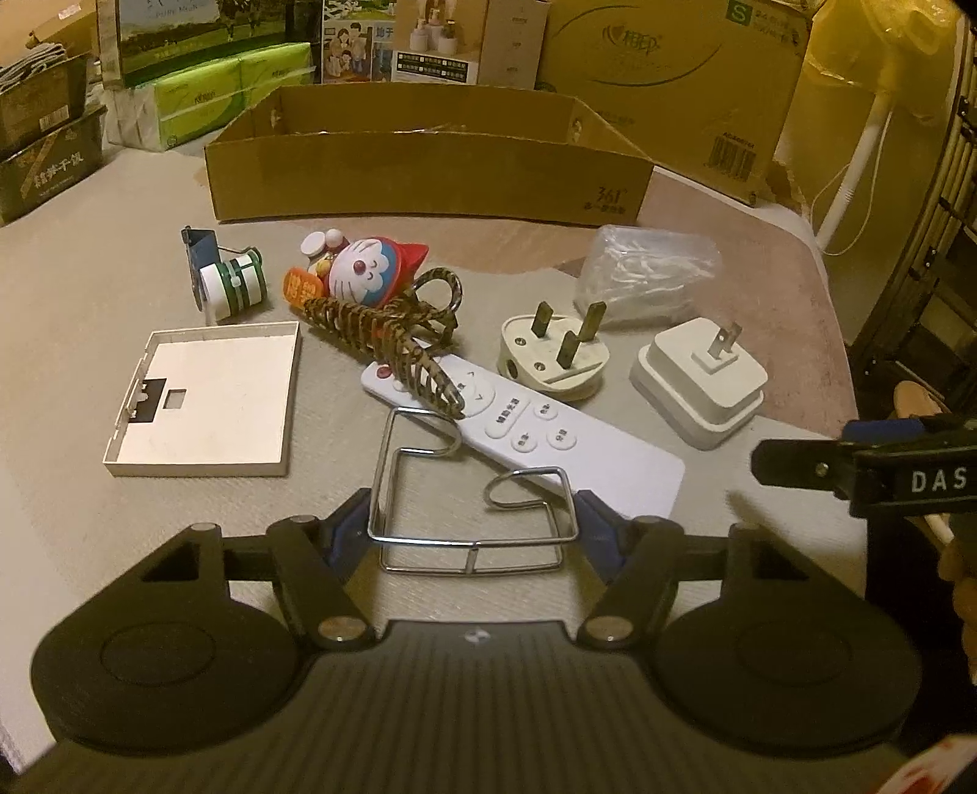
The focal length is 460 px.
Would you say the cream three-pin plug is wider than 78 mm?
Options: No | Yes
No

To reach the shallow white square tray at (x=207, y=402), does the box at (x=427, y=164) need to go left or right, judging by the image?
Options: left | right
left

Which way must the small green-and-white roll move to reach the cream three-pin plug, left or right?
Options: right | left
right

